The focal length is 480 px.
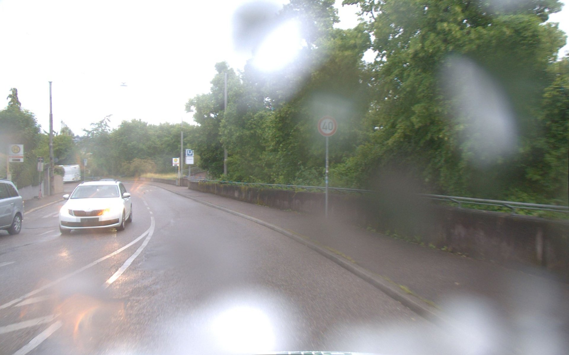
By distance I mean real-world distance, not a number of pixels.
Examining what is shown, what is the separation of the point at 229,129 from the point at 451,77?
1888 centimetres

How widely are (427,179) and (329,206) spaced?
3252 mm

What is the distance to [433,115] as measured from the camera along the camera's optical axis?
10663 mm

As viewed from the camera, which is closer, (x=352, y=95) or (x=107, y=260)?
(x=107, y=260)

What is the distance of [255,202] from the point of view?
78.7 feet

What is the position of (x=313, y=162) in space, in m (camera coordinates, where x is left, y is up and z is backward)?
(-1.05, 0.50, -20.44)

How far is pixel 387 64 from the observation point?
39.7ft

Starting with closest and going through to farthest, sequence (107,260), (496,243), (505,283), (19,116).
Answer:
(505,283) → (496,243) → (107,260) → (19,116)

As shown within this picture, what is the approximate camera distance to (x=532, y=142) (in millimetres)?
10161

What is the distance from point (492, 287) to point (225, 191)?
85.4ft

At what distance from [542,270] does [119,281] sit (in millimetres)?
6260

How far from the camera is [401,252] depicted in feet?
30.1

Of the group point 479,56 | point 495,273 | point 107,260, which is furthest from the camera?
point 479,56

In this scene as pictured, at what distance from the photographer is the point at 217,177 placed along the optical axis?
38.7m

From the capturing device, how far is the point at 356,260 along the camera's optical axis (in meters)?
8.43

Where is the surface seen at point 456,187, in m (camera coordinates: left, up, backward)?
(-3.79, -0.27, -10.83)

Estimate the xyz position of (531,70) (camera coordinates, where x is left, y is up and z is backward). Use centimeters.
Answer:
(-530, 218, -1047)

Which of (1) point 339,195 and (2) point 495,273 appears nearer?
(2) point 495,273

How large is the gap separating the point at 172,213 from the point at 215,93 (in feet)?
59.9

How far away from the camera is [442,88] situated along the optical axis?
1205 centimetres

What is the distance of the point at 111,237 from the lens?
13525mm

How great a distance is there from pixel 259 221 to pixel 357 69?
5.68 metres

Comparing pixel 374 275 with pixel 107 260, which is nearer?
pixel 374 275
